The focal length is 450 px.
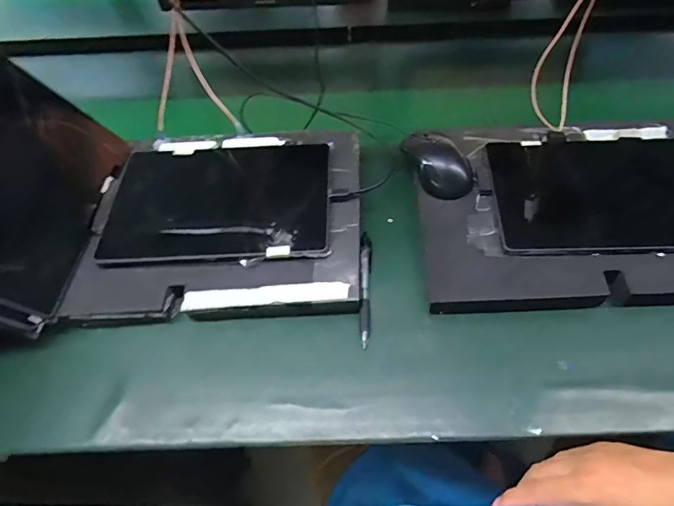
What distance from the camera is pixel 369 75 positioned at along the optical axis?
90.8 cm

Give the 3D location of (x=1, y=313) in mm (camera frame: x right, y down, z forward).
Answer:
(-317, 57, 460)

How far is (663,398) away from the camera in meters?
0.41

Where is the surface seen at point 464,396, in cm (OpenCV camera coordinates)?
(12.0, 13.5, 41.5)

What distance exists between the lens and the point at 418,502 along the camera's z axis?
537 mm

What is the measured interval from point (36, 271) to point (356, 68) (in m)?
0.67

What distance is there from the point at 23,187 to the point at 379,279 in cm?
38.4

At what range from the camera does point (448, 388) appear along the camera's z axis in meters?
0.42

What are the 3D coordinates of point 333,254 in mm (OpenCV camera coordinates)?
(-3, 1, 498)

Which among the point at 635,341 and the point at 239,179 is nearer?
the point at 635,341

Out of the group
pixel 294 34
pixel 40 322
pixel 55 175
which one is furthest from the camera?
pixel 294 34

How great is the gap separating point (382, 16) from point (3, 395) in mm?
909

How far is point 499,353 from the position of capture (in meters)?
0.44

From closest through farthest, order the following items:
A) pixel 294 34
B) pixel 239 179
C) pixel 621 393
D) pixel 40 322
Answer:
pixel 621 393, pixel 40 322, pixel 239 179, pixel 294 34

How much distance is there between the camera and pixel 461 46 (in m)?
1.05

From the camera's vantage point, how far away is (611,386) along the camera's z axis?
1.372 feet

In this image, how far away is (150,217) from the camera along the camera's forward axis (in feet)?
1.78

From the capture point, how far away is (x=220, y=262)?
19.83 inches

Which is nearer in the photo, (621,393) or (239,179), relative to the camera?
(621,393)

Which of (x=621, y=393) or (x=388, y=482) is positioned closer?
(x=621, y=393)

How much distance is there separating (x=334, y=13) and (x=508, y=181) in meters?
0.56

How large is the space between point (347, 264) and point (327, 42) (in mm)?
587

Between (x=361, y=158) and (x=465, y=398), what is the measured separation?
1.053 feet
